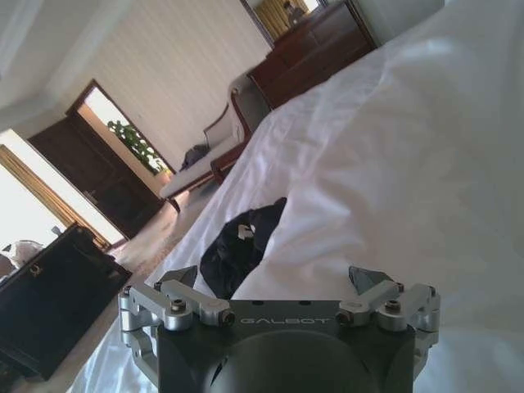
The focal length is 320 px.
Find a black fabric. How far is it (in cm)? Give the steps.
Pixel: (235, 253)
Opposite edges: (210, 287), (270, 205)
Size in pixels = sqrt((270 - 210)**2 + (287 - 205)**2) = 102 px
True size ~ 20.7 cm
Distance = focal length * true size / size in pixels = 320 * 20.7 / 102 = 64.9 cm
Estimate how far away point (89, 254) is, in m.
3.337
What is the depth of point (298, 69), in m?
3.065
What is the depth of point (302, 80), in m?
3.110
